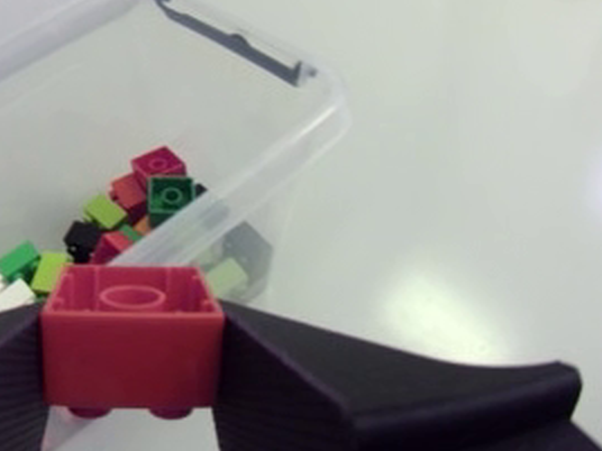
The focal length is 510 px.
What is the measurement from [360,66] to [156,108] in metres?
0.252

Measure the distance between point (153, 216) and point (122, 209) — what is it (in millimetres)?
40

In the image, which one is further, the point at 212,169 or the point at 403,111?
the point at 403,111

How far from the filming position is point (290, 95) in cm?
26.7

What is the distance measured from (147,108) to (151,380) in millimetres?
309

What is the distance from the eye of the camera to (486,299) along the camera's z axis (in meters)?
0.380

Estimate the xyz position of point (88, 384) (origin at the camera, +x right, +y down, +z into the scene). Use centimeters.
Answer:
(-3.7, 3.1, 8.6)

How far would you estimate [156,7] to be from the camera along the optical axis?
29.4 centimetres

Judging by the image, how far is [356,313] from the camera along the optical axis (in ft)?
1.199

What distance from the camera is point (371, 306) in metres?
0.370

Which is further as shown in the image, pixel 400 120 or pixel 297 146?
pixel 400 120

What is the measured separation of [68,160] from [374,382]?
13.01 inches

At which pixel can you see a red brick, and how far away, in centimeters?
(133,326), 8.6 centimeters

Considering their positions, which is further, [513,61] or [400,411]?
[513,61]

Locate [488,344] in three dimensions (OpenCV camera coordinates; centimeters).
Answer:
(14.5, 8.8, 35.8)

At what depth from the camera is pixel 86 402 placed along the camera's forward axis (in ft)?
0.284

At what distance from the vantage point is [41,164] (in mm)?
315

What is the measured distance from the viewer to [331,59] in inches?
20.81
